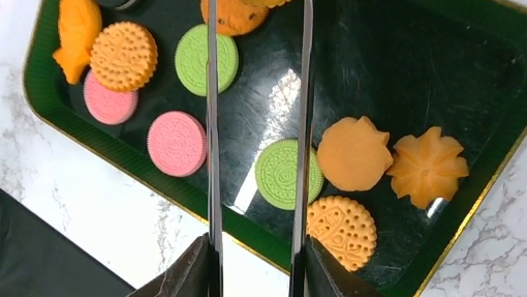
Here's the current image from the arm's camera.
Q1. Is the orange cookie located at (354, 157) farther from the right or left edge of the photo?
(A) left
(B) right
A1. A

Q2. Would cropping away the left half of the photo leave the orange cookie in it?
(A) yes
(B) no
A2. A

